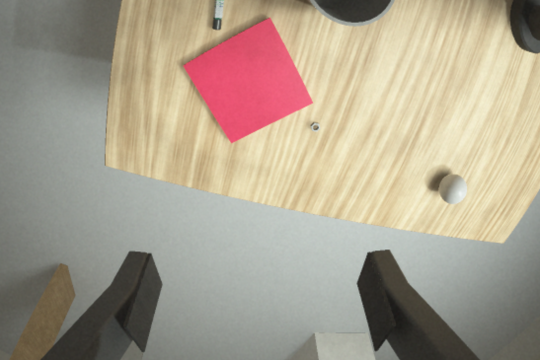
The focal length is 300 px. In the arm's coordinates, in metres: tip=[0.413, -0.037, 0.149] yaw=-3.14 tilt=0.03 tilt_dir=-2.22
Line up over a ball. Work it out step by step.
Ball: at (452, 188)
Going straight down, the gripper lands at: (254, 102)
Error right in the image ≈ 0.265 m
Error up in the image ≈ -0.105 m
Image right, in the arm's axes = (cos(yaw), sin(yaw)) = (cos(-3.14), sin(-3.14)) = (-1.000, -0.002)
Image up, in the arm's axes = (-sin(yaw), cos(yaw)) = (0.002, -1.000)
Move = error right * image right + error up * image up = 0.265 * (-1.000, -0.002) + (-0.105) * (0.002, -1.000) = (-0.265, 0.104) m
New position = tip + move = (0.413, -0.037) + (-0.265, 0.104) = (0.148, 0.067) m
Length of the move = sqrt((-0.265)^2 + 0.104^2) = 0.285 m
Lined up before the move (within 0.02 m)? 0.285 >= 0.02, so no
